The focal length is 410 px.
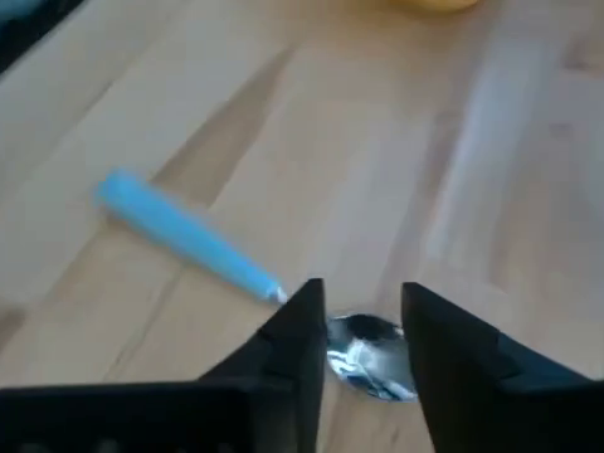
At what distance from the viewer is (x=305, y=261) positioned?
0.174 m

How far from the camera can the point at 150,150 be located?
0.652 feet

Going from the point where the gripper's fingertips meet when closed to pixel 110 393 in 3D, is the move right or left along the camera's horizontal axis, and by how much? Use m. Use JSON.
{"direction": "left", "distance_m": 0.035}

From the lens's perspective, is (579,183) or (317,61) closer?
(579,183)

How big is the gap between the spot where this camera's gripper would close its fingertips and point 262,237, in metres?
0.081

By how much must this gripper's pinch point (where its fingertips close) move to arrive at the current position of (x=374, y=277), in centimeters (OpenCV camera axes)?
(1.1, 0.3, 6.3)

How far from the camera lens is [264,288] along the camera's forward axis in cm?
16.6

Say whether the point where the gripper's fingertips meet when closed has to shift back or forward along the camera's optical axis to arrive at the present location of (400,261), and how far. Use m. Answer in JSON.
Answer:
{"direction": "forward", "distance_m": 0.066}

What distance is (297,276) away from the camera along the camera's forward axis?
171 millimetres

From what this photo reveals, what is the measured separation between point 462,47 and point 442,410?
0.222m

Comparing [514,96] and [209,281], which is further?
[514,96]

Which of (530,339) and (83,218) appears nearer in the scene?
(530,339)

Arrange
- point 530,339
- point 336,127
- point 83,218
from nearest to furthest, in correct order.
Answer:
1. point 530,339
2. point 83,218
3. point 336,127

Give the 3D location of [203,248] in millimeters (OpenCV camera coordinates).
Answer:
(-40, 9, 173)

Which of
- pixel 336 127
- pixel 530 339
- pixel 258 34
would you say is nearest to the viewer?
pixel 530 339

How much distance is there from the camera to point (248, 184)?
191 mm

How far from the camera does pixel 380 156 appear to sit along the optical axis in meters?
0.198

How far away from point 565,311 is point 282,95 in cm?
16.8

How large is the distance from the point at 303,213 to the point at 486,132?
0.106m

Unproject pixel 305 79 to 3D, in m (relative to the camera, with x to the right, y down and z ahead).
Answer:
(0.002, -0.078, 0.219)

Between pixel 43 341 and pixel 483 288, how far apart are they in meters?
0.176

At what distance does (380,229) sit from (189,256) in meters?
0.083

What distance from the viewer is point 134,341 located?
0.160 metres

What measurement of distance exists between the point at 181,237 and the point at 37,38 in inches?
5.93

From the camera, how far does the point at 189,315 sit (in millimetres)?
164

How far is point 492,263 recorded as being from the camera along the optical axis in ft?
0.570

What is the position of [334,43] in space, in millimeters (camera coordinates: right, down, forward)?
(19, -104, 232)
